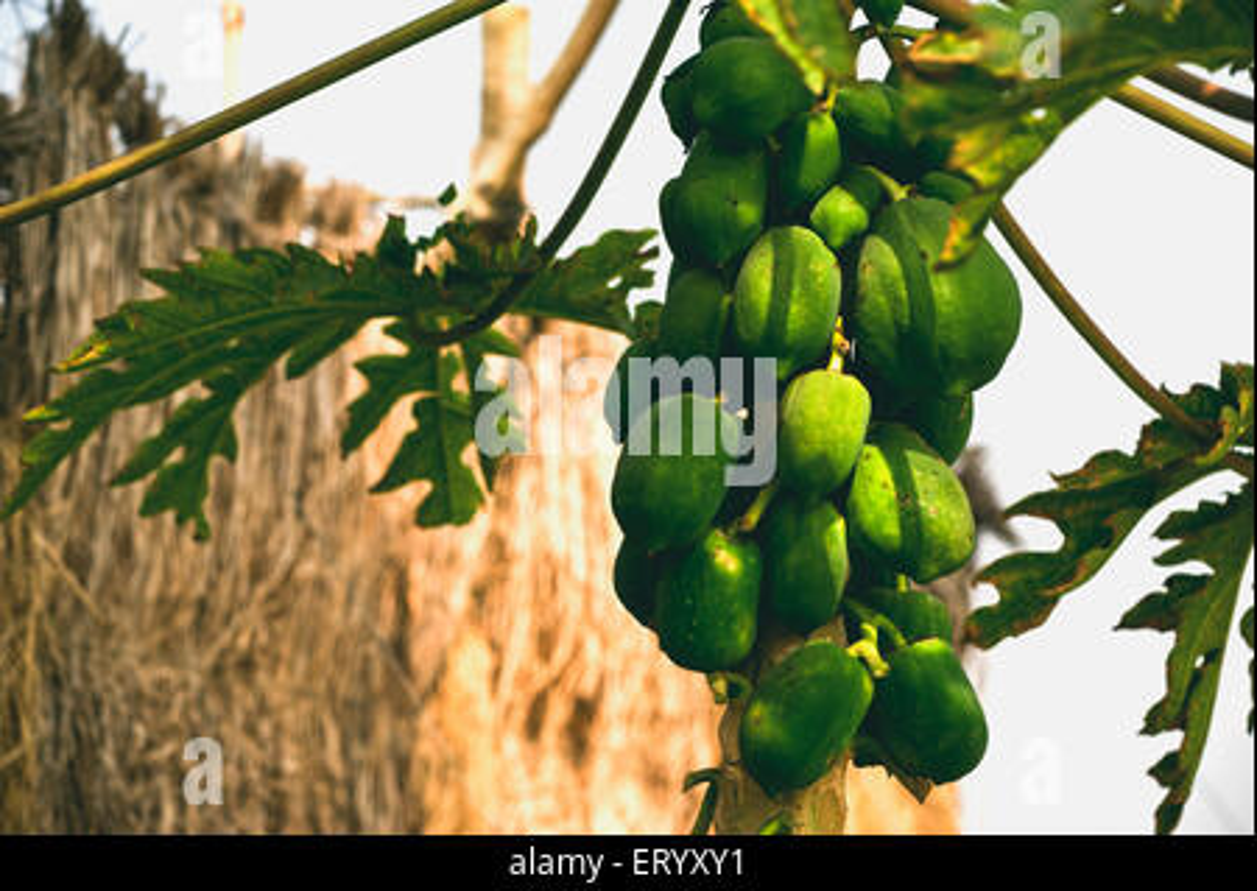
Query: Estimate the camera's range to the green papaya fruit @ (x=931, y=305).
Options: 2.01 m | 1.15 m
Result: 2.01 m
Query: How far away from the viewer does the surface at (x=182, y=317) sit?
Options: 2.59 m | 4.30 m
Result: 2.59 m
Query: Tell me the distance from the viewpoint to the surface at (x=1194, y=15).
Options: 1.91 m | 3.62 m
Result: 1.91 m
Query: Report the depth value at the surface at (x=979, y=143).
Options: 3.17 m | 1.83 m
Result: 1.83 m
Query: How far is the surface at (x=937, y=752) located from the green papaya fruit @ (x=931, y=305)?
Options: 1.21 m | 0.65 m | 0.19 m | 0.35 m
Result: 0.35 m
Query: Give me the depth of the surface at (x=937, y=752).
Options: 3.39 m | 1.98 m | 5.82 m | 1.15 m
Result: 1.98 m
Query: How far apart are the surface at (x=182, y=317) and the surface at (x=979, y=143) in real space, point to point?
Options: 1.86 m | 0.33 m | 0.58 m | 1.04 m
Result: 1.04 m
